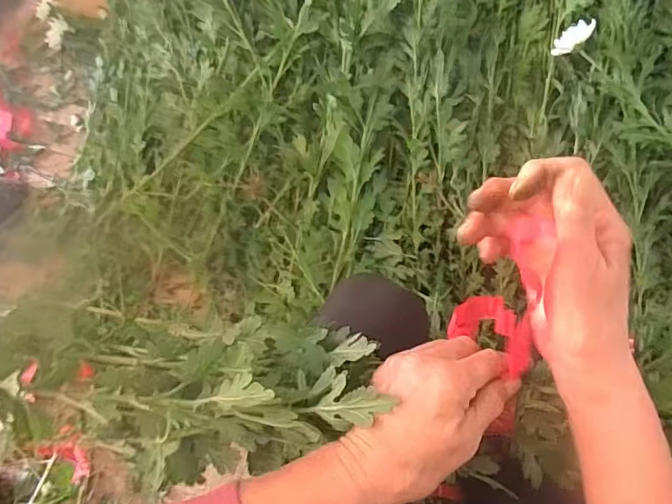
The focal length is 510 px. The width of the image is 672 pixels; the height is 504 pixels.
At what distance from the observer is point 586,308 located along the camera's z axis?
25.9 cm

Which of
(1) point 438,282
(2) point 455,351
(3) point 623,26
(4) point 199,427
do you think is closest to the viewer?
(2) point 455,351

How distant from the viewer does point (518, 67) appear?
699mm

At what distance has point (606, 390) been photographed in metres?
0.266

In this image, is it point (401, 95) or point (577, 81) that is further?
point (401, 95)

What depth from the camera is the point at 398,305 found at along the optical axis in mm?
422

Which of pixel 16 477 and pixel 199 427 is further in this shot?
pixel 16 477

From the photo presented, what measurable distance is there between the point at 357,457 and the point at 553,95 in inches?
22.55

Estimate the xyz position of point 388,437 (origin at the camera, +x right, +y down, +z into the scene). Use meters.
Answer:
(0.033, 0.110, 0.300)

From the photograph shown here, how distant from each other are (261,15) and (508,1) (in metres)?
0.370

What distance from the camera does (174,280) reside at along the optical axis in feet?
3.117

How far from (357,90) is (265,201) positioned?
21.4cm

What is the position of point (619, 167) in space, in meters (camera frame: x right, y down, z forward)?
(0.389, -0.115, 0.639)

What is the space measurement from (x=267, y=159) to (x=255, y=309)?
0.236m

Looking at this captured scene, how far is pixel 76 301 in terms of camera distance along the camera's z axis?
3.107 feet

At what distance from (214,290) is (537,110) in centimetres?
57.3

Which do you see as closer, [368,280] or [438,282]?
[368,280]

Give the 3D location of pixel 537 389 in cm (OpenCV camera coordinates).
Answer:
(13.8, 9.4, 32.7)

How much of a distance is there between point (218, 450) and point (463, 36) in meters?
0.598

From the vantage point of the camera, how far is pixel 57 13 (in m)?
1.236

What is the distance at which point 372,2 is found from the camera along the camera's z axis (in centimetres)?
69.5

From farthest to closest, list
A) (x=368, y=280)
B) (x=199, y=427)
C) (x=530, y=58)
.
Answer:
1. (x=530, y=58)
2. (x=368, y=280)
3. (x=199, y=427)

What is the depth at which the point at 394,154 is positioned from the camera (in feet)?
2.474
